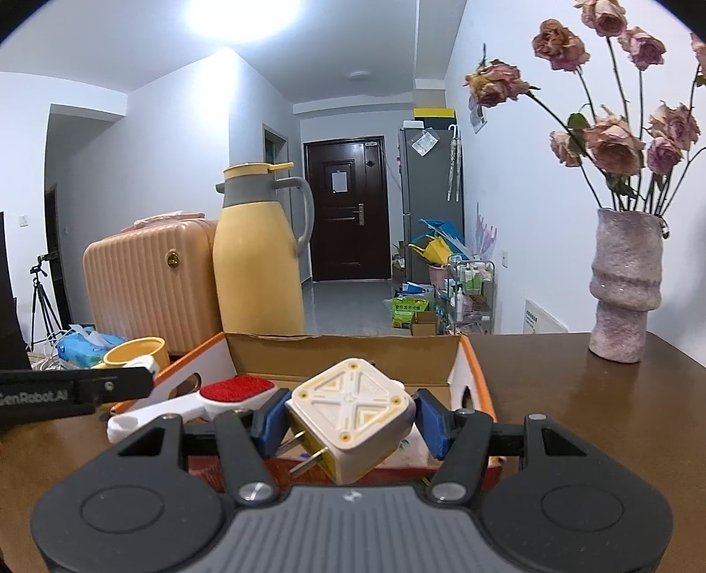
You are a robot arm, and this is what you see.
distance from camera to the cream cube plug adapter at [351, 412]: 116 millimetres
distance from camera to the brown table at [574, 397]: 340 millimetres
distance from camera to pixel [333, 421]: 113 millimetres
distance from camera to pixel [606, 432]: 265 millimetres
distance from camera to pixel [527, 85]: 273 millimetres
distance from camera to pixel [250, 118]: 2723 millimetres
